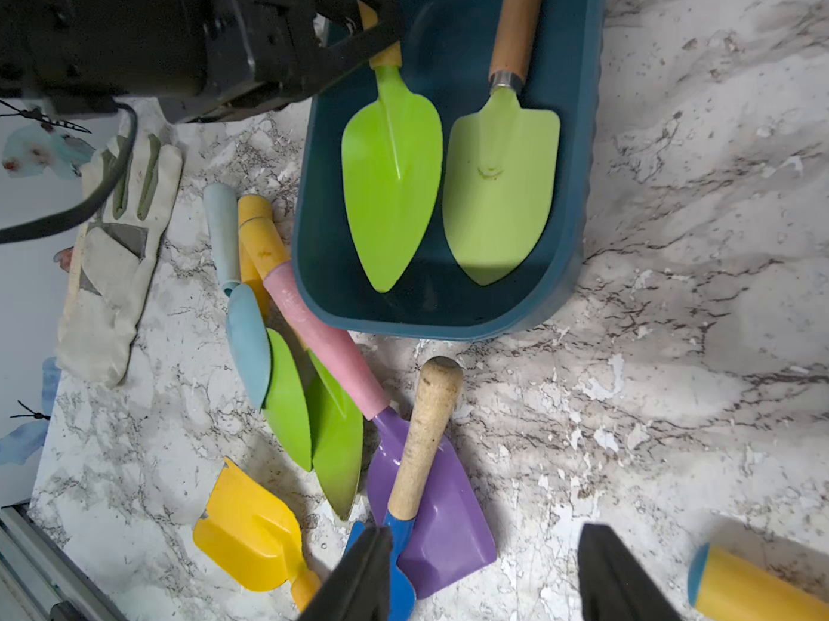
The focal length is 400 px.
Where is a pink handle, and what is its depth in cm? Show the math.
Position in the image: (330, 343)
Opposite edges: (271, 271), (384, 409)
Size in pixels = √((384 - 271)² + (409 - 271)²) = 178 px
True size ≈ 9.8 cm
Distance from the camera = focal length · true size / size in pixels = 400 · 9.8 / 178 = 22.0 cm
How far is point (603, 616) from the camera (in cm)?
8.0
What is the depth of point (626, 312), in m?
0.207
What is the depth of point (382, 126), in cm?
21.5
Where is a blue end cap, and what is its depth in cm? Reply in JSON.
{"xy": [704, 552], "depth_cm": 16.5}
